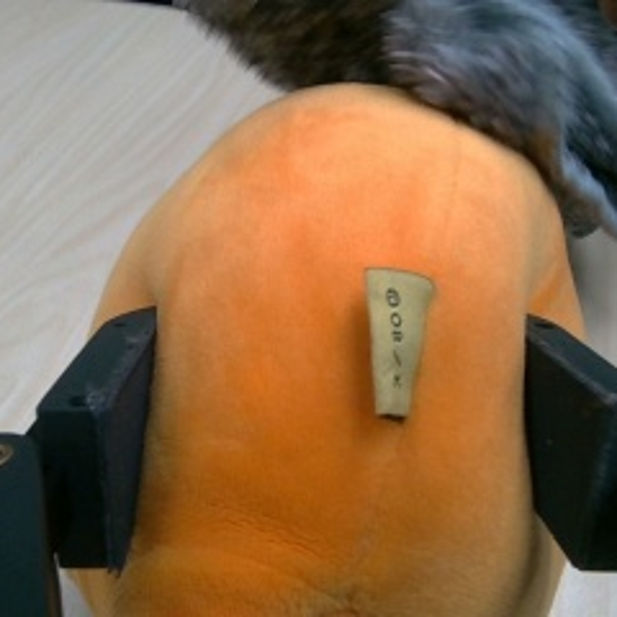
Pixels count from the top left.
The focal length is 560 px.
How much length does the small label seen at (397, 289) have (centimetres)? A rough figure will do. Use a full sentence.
Physically, the small label seen at (397, 289) is about 2 centimeters in length.

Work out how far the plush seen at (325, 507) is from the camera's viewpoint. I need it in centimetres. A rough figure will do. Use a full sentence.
Relative to the camera, the plush seen at (325, 507) sits at a depth of 7 centimeters.

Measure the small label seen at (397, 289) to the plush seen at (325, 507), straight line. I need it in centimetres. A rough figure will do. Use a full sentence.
A string stretched from the small label seen at (397, 289) to the plush seen at (325, 507) would measure 3 centimeters.

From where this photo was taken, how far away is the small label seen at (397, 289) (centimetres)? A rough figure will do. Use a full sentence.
The camera is separated from the small label seen at (397, 289) by 8 centimeters.

